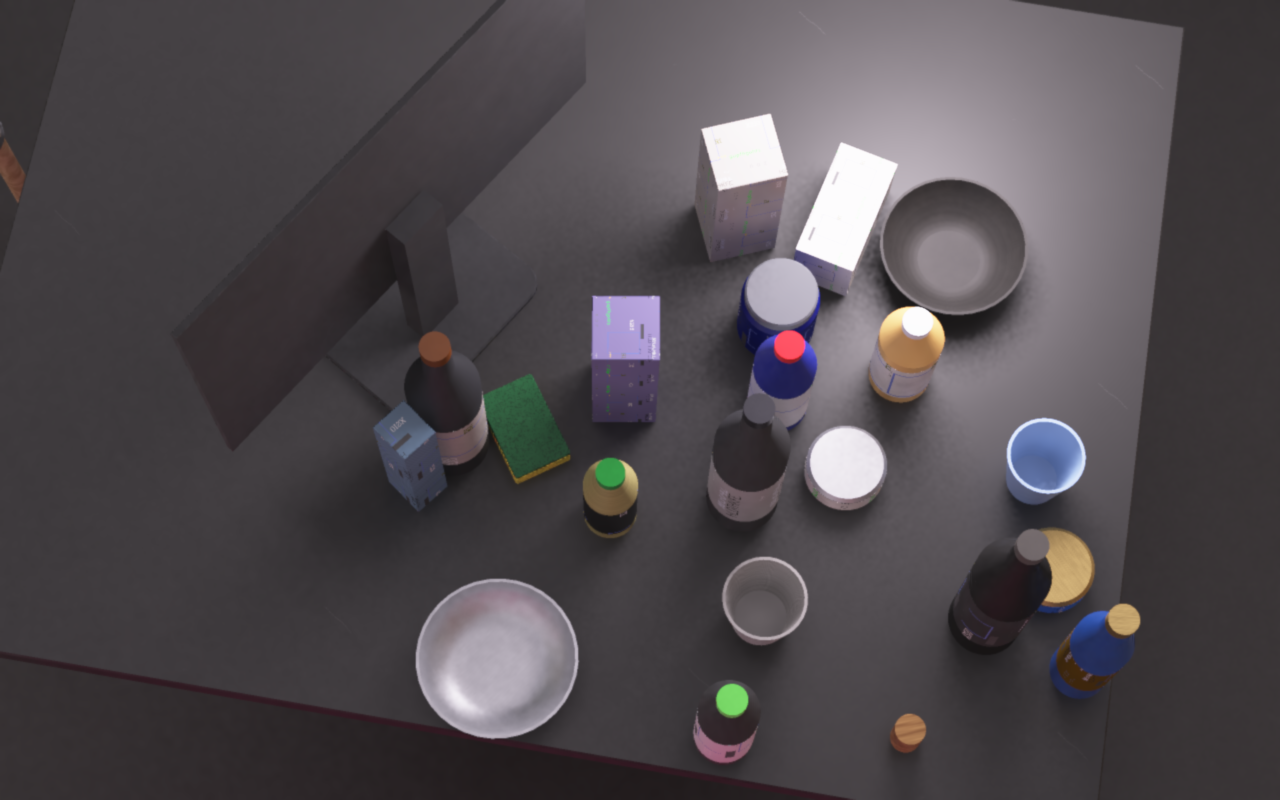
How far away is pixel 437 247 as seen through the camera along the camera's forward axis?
240.5 centimetres

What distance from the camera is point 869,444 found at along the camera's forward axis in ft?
8.260

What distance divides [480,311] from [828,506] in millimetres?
429

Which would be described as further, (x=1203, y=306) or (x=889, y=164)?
(x=1203, y=306)

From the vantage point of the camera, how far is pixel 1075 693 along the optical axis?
2.451 metres

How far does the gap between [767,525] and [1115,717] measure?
105.9 centimetres

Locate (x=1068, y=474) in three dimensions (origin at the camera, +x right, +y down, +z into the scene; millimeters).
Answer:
(447, 78, 2502)

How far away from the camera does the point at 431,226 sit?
2347mm

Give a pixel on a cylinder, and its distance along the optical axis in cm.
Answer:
(907, 733), 241.2 cm

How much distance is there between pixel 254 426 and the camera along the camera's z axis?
2.399 metres

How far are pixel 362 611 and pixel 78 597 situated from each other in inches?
11.63

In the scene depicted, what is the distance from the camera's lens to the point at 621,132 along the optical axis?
266.5 cm

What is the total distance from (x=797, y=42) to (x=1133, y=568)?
3.680ft

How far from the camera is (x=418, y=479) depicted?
243.2 centimetres

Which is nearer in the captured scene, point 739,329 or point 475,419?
point 475,419

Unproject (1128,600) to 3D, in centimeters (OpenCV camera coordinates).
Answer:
(70.0, 28.7, 343.4)

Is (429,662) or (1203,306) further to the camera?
(1203,306)

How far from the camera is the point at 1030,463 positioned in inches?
100.24
